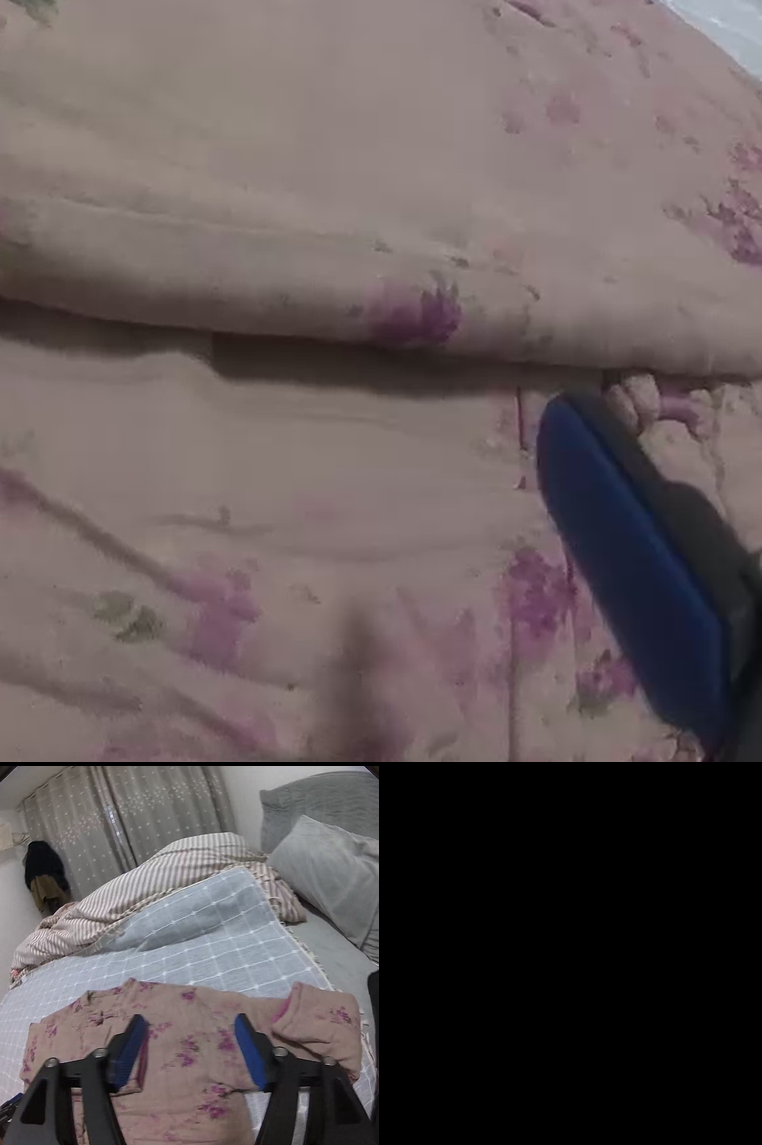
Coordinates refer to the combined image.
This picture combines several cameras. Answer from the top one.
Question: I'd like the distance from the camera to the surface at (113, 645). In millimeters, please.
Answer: Maybe 130 mm.

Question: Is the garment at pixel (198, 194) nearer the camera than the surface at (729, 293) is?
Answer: Yes.

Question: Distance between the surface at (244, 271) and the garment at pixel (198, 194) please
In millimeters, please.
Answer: I get 19 mm.

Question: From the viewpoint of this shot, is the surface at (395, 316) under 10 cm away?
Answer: No.

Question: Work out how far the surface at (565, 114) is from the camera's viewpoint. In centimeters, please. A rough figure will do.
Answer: It's roughly 28 cm from the lens.

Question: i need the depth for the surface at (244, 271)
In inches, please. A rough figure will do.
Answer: Maybe 6 in.

